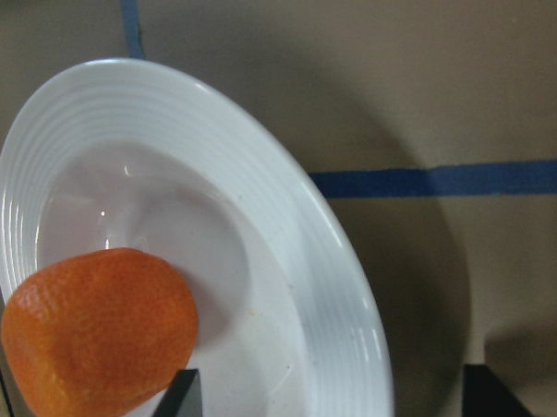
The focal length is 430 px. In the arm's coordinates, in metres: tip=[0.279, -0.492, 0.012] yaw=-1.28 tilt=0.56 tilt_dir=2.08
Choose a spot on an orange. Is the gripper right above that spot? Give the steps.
Orange: at (99, 327)
Going straight down, the gripper lands at: (330, 378)
Gap right in the picture ≈ -0.074 m
Gap up in the picture ≈ 0.022 m
Picture right, in the arm's axes = (cos(yaw), sin(yaw)) = (cos(-1.28), sin(-1.28)) = (0.287, -0.958)
Picture up, in the arm's axes = (-sin(yaw), cos(yaw)) = (0.958, 0.287)
Move = gap right × picture right + gap up × picture up = -0.074 × (0.287, -0.958) + 0.022 × (0.958, 0.287) = (0.000, 0.077) m
Goal = tip + move = (0.279, -0.492) + (0.000, 0.077) = (0.279, -0.415) m
Length of the move = √(0.000² + 0.077²) = 0.077 m
Lined up (within 0.02 m)? 0.077 ≥ 0.02, so no
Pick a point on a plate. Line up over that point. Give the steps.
Plate: at (126, 152)
Going straight down, the gripper lands at: (330, 378)
Gap right in the picture ≈ -0.088 m
Gap up in the picture ≈ 0.084 m
Picture right, in the arm's axes = (cos(yaw), sin(yaw)) = (cos(-1.28), sin(-1.28)) = (0.287, -0.958)
Picture up, in the arm's axes = (-sin(yaw), cos(yaw)) = (0.958, 0.287)
Move = gap right × picture right + gap up × picture up = -0.088 × (0.287, -0.958) + 0.084 × (0.958, 0.287) = (0.055, 0.108) m
Goal = tip + move = (0.279, -0.492) + (0.055, 0.108) = (0.334, -0.384) m
Length of the move = √(0.055² + 0.108²) = 0.121 m
Already lined up (within 0.02 m)? 0.121 ≥ 0.02, so no
